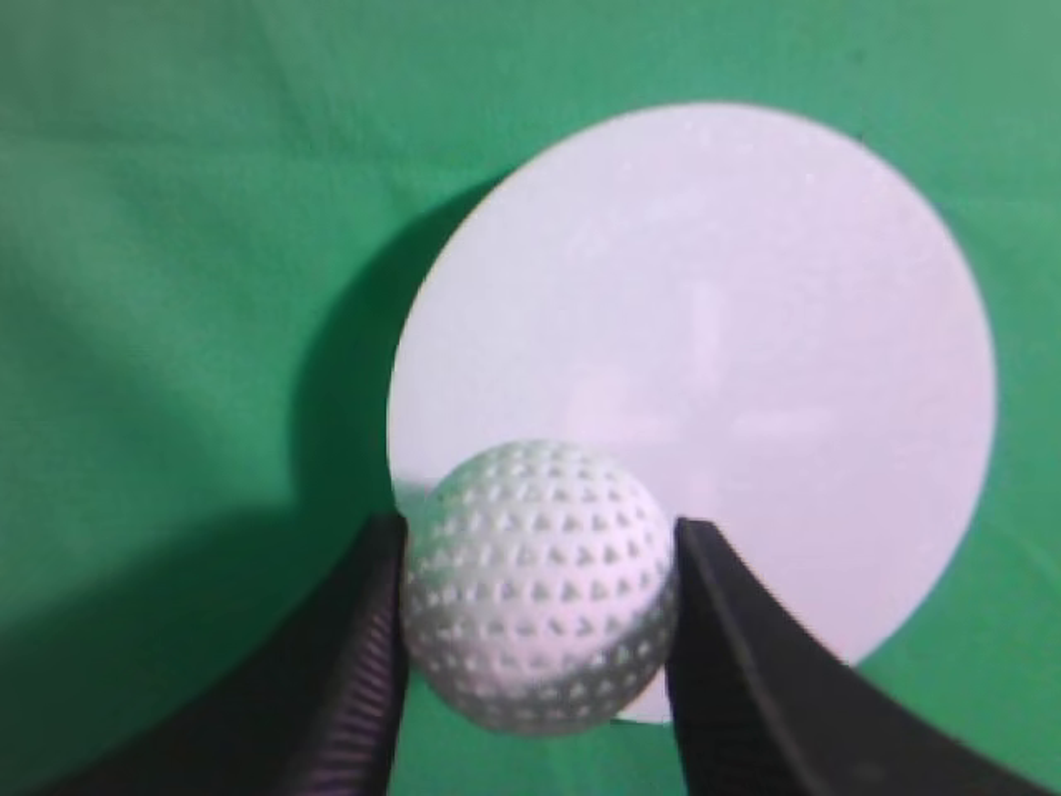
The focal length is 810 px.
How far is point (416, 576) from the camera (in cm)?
10.2
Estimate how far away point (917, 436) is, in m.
0.164
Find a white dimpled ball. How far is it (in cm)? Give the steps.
Position in the image: (539, 601)
Opposite edges: (538, 441), (538, 733)
Size in the image = 733 − 441 = 292 px
True size ≈ 3.7 cm
Depth = focal length × true size / size in the image = 810 × 3.7 / 292 = 10.3 cm
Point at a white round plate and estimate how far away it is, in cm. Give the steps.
Position in the image: (705, 294)
Opposite edges: (438, 259), (990, 445)
Size in the image = √((990 − 438)² + (445 − 259)²) = 582 px
True size ≈ 11.6 cm
Depth = focal length × true size / size in the image = 810 × 11.6 / 582 = 16.1 cm
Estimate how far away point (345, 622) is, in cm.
8.7
